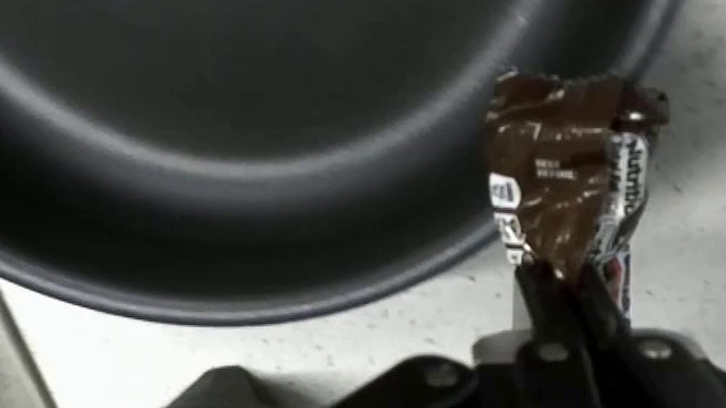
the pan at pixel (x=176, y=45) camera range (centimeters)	27
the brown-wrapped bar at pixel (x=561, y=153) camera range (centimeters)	15
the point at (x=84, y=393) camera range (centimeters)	35
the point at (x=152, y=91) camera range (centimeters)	27
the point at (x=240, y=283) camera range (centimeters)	25
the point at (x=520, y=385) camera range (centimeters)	11
